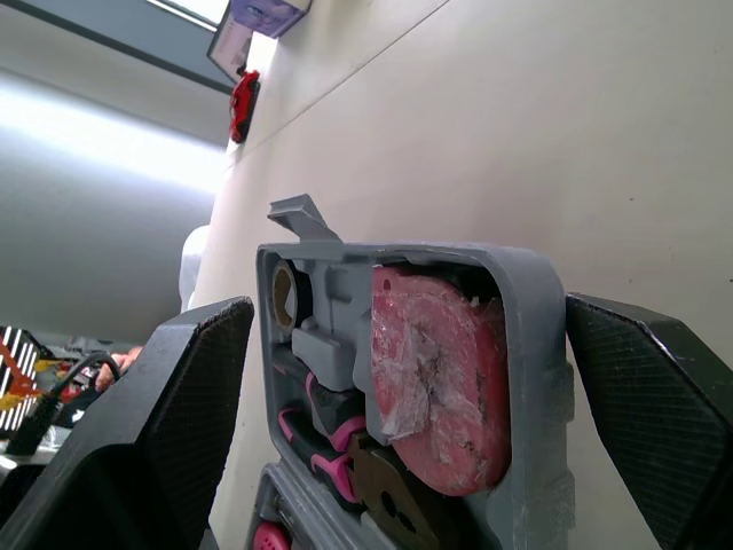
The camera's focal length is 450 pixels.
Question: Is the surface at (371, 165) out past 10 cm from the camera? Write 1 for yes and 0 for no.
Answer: 1

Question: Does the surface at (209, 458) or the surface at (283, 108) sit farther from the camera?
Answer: surface at (283, 108)

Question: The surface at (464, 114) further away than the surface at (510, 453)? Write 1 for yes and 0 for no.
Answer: 1

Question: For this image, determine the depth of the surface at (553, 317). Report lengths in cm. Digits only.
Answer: 9.1

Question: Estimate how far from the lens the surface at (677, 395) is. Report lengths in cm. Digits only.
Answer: 6.3

